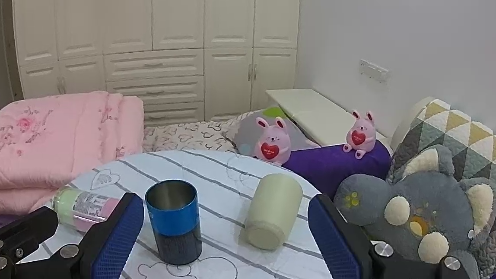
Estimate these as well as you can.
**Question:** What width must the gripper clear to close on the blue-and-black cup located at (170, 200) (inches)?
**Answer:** Maybe 2.3 inches.

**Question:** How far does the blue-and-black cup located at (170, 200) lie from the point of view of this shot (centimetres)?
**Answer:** Approximately 34.3 centimetres.

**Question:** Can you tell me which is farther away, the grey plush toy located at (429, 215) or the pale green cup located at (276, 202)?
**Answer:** I'd go with the grey plush toy.

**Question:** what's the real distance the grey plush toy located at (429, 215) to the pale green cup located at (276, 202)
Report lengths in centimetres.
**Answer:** Around 54.9 centimetres.

